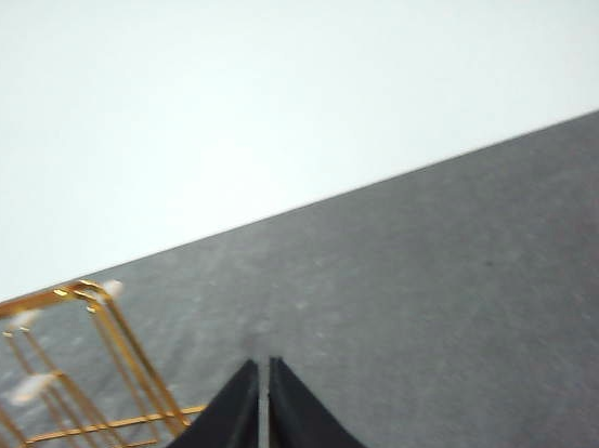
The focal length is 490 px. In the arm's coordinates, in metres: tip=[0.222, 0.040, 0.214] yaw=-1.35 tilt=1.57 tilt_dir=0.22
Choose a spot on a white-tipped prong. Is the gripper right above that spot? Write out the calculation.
White-tipped prong: pixel (31, 386)
Spot straight below the gripper: below the picture
Gap right in the picture ≈ -0.162 m
Gap up in the picture ≈ 0.134 m
Picture right, in the arm's axes = (cos(yaw), sin(yaw)) = (cos(-1.35), sin(-1.35)) = (0.219, -0.976)
Picture up, in the arm's axes = (-sin(yaw), cos(yaw)) = (0.976, 0.219)
Move = gap right × picture right + gap up × picture up = -0.162 × (0.219, -0.976) + 0.134 × (0.976, 0.219) = (0.095, 0.187) m
New position = tip + move = (0.222, 0.040) + (0.095, 0.187) = (0.317, 0.227) m
Length of the move = √(0.095² + 0.187²) = 0.210 m
Lined up (within 0.02 m)? 0.210 ≥ 0.02, so no
